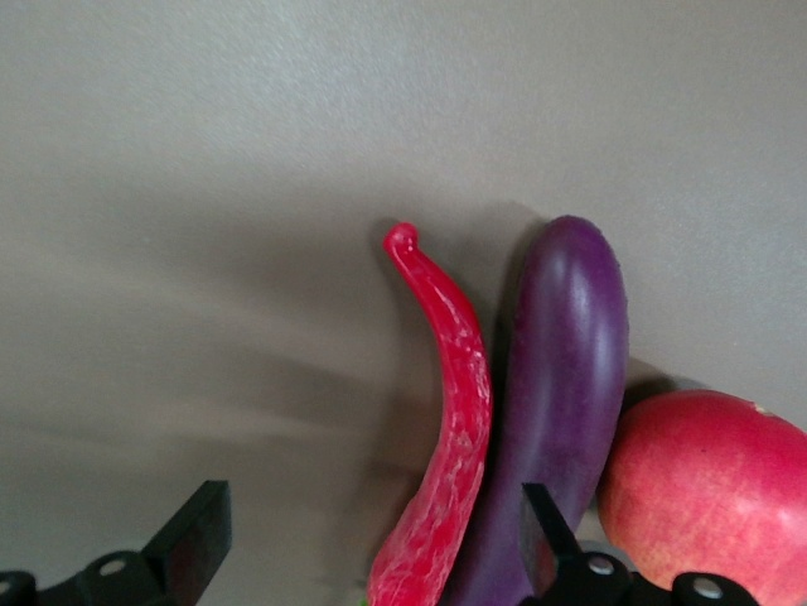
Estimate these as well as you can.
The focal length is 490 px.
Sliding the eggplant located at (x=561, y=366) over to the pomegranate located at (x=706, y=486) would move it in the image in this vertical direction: down.
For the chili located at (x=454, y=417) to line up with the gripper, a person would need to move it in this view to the left.
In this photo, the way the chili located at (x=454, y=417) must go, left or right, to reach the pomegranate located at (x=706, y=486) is right.
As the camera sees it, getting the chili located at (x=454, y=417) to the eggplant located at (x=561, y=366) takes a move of 33 mm right, 21 mm up and 19 mm back.
